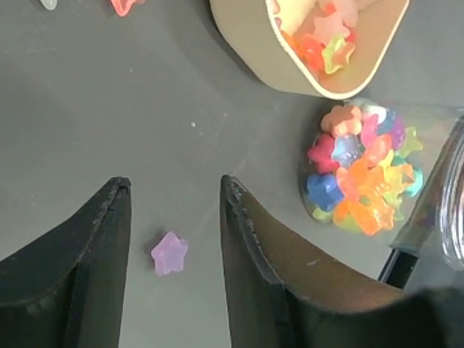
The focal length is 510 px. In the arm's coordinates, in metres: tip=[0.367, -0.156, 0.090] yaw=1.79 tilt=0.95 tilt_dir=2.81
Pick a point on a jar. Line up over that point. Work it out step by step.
Jar: pixel (398, 175)
Going straight down, the gripper lands at: (69, 156)
Offset right in the image ≈ 0.167 m
Offset up in the image ≈ -0.022 m
Image right, in the arm's axes = (cos(yaw), sin(yaw)) = (cos(1.79), sin(1.79)) = (-0.217, 0.976)
Image up, in the arm's axes = (-sin(yaw), cos(yaw)) = (-0.976, -0.217)
Move = offset right * image right + offset up * image up = 0.167 * (-0.217, 0.976) + (-0.022) * (-0.976, -0.217) = (-0.015, 0.168) m
Goal = tip + move = (0.367, -0.156) + (-0.015, 0.168) = (0.352, 0.012) m
Length of the move = sqrt((-0.015)^2 + 0.168^2) = 0.169 m
Lined up to begin with (within 0.02 m)? 0.169 >= 0.02, so no
